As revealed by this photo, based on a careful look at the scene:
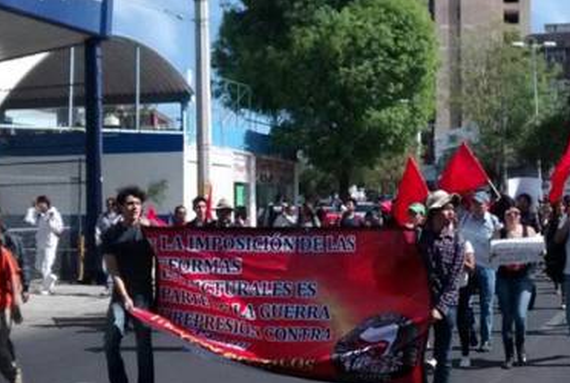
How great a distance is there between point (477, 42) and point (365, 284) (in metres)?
48.7

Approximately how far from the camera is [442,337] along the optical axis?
28.2 ft

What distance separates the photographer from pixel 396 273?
28.7ft

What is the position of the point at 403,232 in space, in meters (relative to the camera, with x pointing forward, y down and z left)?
(8.77, 0.31, -0.92)

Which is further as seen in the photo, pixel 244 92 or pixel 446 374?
pixel 244 92

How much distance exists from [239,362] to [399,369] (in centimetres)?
127

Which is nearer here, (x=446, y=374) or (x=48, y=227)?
(x=446, y=374)

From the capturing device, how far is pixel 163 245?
9.32m

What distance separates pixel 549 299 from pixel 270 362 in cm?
1068

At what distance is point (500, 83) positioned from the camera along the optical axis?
54.9 metres

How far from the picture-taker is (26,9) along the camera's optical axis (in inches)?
729

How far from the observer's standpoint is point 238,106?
38.1 m

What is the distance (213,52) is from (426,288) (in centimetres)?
4068

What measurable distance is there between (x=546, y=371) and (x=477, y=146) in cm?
4620

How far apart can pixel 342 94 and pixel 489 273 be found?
2919cm

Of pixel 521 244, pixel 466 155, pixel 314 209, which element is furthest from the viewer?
pixel 314 209

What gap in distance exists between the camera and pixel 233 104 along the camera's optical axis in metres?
41.9

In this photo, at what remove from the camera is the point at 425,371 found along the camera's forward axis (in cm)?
865

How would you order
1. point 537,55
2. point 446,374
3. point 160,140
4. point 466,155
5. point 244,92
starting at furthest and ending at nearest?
point 537,55, point 244,92, point 160,140, point 466,155, point 446,374

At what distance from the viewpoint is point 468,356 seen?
11520 mm

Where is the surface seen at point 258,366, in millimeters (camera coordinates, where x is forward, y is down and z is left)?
(8941, 1378, 210)

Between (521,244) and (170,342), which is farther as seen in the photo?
(170,342)

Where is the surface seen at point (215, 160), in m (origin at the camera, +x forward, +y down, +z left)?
(32.27, -0.89, 1.98)
